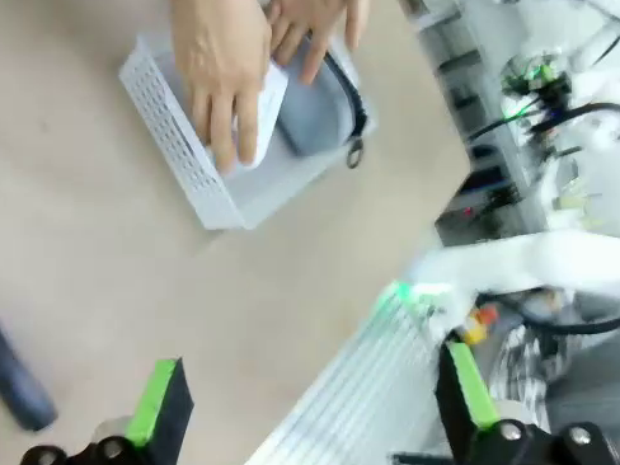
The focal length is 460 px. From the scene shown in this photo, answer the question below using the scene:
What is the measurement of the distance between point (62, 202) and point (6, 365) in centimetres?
16.0

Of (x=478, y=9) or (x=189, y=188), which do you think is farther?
(x=478, y=9)

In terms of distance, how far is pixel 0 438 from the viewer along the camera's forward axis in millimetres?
293

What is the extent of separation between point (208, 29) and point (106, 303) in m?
0.258

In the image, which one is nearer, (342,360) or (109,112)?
(109,112)

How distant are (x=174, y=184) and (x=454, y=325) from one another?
77.9 cm

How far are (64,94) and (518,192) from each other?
190.6cm

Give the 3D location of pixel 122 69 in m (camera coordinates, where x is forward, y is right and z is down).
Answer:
(0.425, -0.191, -0.169)

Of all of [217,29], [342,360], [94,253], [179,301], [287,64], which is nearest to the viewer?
[217,29]

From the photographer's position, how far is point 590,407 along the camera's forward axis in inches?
103.09

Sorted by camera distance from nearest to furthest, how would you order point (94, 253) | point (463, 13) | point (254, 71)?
point (254, 71) < point (94, 253) < point (463, 13)

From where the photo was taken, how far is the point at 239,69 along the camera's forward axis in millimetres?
349

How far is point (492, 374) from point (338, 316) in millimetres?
669

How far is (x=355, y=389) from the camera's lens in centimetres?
82.5

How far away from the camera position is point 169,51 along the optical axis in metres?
0.484

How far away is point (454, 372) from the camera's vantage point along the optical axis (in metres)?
0.121

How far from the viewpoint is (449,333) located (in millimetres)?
1079

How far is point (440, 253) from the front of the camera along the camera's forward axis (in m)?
0.983

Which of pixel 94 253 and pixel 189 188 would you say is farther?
pixel 189 188

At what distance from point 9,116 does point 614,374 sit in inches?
137.97

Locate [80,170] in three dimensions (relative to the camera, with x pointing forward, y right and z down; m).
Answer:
(0.394, -0.216, -0.059)

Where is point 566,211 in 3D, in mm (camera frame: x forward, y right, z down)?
(2077, 1294, -110)

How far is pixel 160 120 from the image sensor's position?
0.430m
